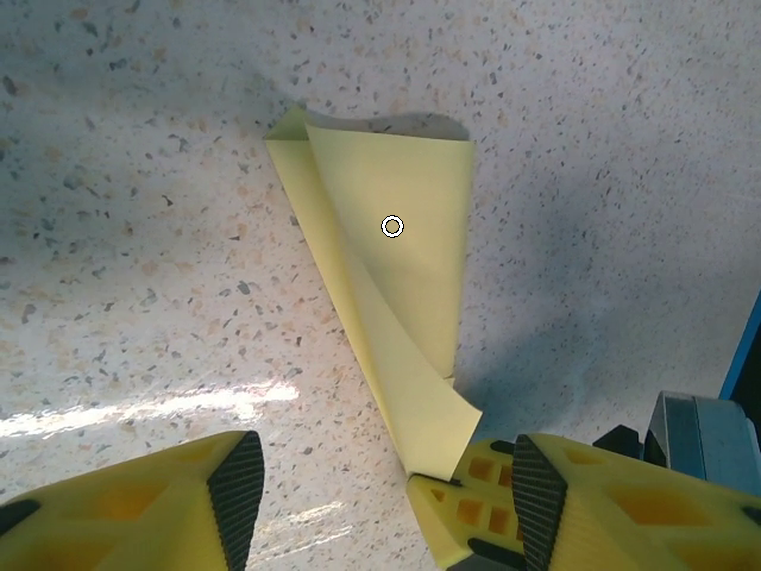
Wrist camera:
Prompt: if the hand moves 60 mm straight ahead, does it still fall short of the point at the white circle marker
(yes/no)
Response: yes

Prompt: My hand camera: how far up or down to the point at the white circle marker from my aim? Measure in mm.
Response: 16 mm up

